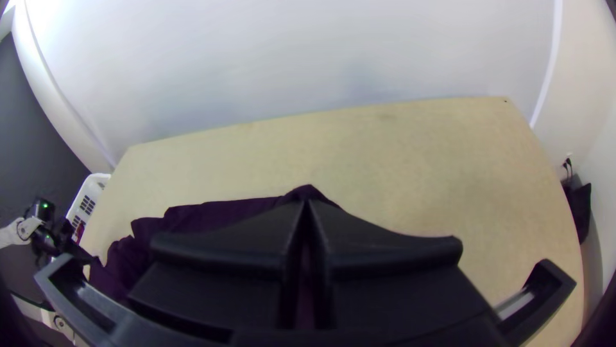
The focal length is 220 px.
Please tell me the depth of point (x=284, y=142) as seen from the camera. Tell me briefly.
Maybe 41.8 centimeters.
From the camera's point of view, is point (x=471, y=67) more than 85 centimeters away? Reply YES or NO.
NO
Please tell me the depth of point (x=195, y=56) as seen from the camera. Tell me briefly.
47.1 centimeters or so.
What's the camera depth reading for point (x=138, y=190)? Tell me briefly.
45.2 centimeters or so.
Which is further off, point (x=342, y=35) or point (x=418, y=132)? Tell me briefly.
point (x=342, y=35)
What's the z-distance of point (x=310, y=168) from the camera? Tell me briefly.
About 35.8 centimeters.
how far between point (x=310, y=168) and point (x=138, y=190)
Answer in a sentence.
I get 47.5 centimeters.
